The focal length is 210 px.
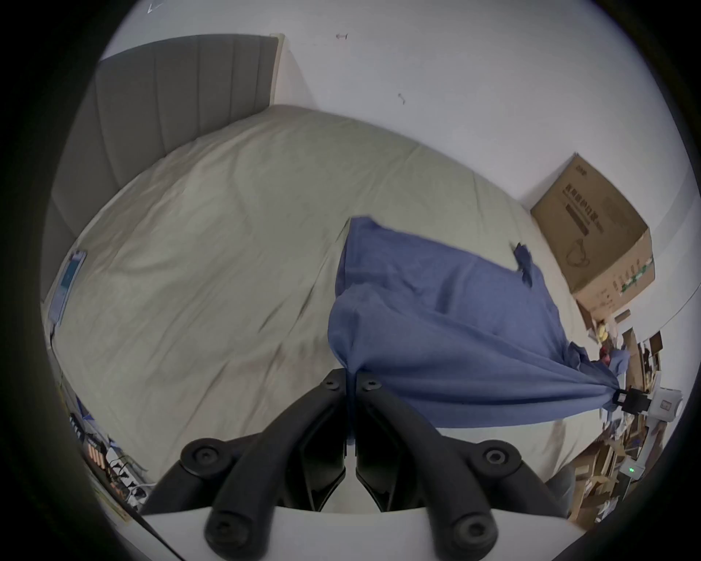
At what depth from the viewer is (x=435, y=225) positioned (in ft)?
1.32

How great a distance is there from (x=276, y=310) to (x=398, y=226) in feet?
0.84

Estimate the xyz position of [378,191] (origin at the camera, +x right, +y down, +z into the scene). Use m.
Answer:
(0.059, -0.190, 0.412)

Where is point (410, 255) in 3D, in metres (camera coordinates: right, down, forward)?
(0.088, -0.039, 0.299)

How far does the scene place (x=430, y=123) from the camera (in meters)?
0.71

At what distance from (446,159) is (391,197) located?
0.59 m

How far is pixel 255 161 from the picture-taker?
37.3 cm

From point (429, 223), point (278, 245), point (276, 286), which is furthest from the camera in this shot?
point (429, 223)

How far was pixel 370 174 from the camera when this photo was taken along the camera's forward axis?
44.7 cm

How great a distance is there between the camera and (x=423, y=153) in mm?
677

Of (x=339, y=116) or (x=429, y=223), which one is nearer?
(x=429, y=223)

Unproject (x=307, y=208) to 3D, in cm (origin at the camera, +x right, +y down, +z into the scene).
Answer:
(-7.2, -12.2, 32.7)

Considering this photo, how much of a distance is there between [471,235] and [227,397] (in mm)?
533

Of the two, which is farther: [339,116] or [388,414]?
[339,116]

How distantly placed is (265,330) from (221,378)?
2.80 inches

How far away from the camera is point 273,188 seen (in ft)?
1.10

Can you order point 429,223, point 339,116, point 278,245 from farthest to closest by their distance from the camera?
point 339,116 > point 429,223 > point 278,245

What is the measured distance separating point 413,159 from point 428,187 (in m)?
0.18

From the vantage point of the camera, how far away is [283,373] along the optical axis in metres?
0.19

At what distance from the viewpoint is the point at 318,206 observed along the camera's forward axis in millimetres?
336

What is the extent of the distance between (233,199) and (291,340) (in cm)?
25.8

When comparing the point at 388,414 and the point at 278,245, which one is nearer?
the point at 388,414

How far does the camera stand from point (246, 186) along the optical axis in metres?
0.32
